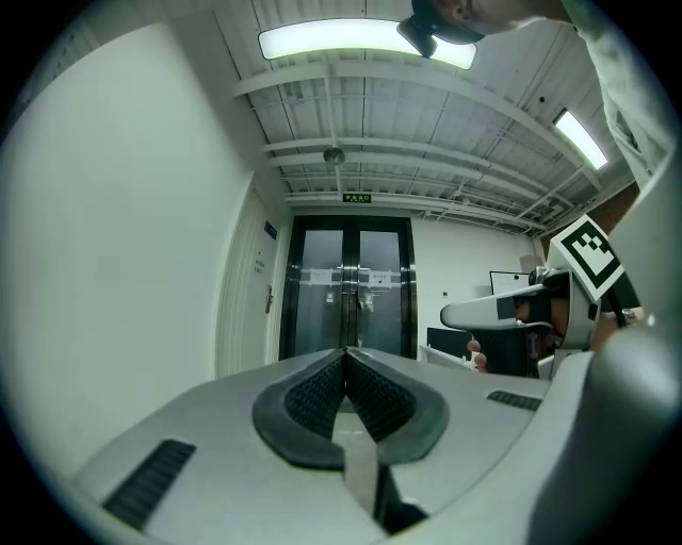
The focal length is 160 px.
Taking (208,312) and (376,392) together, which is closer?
(376,392)

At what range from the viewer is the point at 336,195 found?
6.661ft

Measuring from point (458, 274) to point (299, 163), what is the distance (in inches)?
103.60

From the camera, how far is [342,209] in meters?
2.49

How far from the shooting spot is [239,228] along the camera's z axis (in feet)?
3.94

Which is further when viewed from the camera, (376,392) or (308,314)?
(308,314)

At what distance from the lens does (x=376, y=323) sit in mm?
2168

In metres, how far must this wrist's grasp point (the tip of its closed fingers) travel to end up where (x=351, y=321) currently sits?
2.16

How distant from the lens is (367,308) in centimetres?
222.1

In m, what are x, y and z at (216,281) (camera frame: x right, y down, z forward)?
(-0.900, 0.064, 0.997)

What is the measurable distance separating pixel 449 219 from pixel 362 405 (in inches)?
121.12

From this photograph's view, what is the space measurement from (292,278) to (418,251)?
192.0cm

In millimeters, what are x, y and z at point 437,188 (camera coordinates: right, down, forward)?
(1376, -1206, 1966)

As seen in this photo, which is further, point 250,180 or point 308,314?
point 308,314

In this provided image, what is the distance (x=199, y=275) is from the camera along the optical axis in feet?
2.76

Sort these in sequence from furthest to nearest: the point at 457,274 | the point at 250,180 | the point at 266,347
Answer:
the point at 457,274, the point at 266,347, the point at 250,180

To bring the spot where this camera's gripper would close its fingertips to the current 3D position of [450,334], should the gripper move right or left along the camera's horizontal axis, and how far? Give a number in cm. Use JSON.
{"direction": "right", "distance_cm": 105.0}

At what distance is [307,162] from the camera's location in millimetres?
1537

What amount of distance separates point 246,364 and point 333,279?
60.11 inches

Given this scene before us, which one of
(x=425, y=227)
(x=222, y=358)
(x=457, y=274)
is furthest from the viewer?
(x=425, y=227)

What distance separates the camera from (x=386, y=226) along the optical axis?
2.49m

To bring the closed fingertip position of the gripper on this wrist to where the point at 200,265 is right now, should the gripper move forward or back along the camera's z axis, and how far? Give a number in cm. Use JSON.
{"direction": "forward", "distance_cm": 73.5}

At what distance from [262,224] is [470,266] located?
2991 mm

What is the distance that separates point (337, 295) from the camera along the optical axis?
2279 mm

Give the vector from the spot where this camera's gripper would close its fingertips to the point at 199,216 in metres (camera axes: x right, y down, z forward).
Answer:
(-0.899, -0.407, 0.683)

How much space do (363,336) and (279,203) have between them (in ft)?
6.94

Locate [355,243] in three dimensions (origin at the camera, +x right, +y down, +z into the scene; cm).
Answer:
(21.2, -45.3, 243.7)
